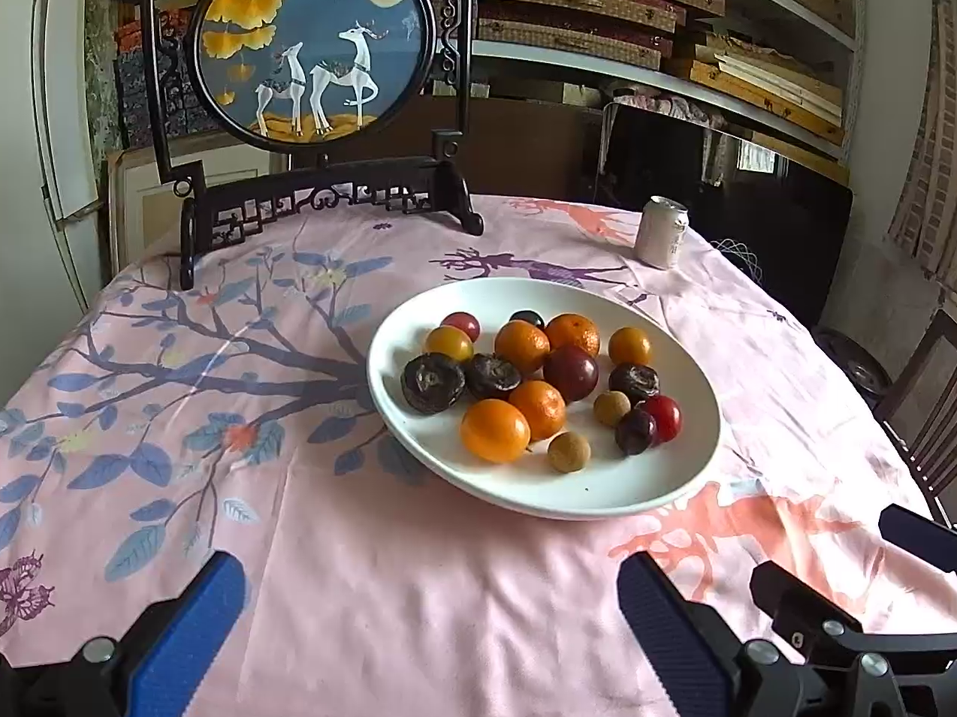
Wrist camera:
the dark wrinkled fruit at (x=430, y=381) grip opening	0.041m
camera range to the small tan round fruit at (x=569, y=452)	0.265m
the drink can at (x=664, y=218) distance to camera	0.500m
